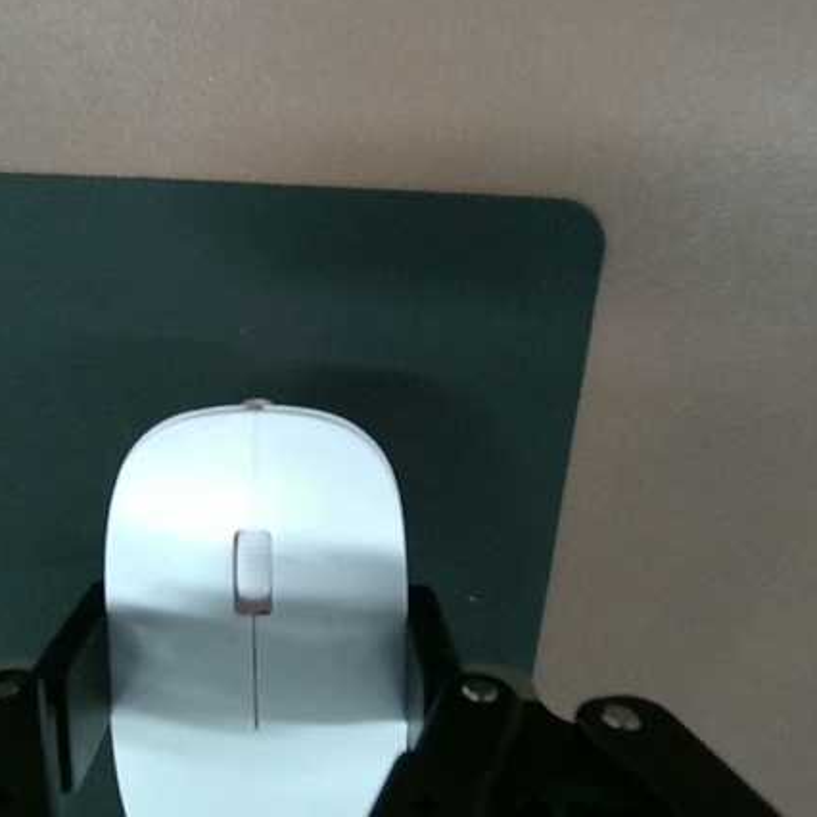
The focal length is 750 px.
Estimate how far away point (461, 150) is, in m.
0.17
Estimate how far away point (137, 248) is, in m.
0.18
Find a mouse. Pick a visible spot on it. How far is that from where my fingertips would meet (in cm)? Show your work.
Where the fingertips would meet: at (260, 645), depth ≈ 16.4 cm
Mouse: at (256, 547), depth ≈ 13.4 cm
Forward = object depth - fingertip depth = 13.4 - 16.4 = -3.0 cm
Right of the fingertips ≈ 0.1 cm
Down from the fingertips ≈ -2.9 cm
Total distance = √(forward² + right² + down²) = √((-3.0)² + 0.1² + (-2.9)²) = 4.2 cm
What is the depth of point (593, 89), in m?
0.16
